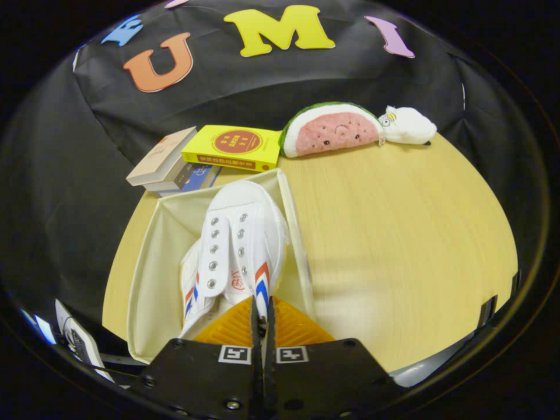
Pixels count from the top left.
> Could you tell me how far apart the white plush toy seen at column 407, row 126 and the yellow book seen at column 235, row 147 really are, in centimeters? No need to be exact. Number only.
51
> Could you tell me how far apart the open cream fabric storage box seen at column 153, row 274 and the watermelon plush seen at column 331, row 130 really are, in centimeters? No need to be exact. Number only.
50
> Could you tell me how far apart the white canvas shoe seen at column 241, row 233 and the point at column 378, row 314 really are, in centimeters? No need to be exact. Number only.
25
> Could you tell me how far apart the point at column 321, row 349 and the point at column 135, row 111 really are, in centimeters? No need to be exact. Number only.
101
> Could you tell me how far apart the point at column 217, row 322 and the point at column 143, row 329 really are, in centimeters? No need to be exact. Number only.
14
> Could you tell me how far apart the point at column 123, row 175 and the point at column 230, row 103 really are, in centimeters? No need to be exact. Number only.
65
